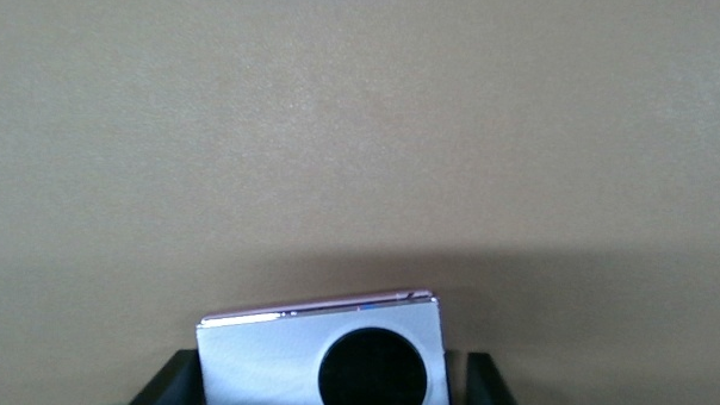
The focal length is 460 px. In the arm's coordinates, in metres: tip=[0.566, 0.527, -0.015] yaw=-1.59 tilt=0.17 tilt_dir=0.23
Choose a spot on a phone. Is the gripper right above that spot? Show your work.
Phone: pixel (327, 388)
Going straight down, the gripper lands at: (338, 364)
Gap right in the image ≈ 0.001 m
Gap up in the image ≈ 0.004 m
Image right, in the arm's axes = (cos(yaw), sin(yaw)) = (cos(-1.59), sin(-1.59)) = (-0.019, -1.000)
Image up, in the arm's axes = (-sin(yaw), cos(yaw)) = (1.000, -0.019)
Move = gap right * image right + gap up * image up = 0.001 * (-0.019, -1.000) + 0.004 * (1.000, -0.019) = (0.004, -0.001) m
New position = tip + move = (0.566, 0.527) + (0.004, -0.001) = (0.570, 0.526) m
Distance to move = sqrt(0.004^2 + (-0.001)^2) = 0.004 m
Lined up (within 0.02 m)? 0.004 < 0.02, so yes
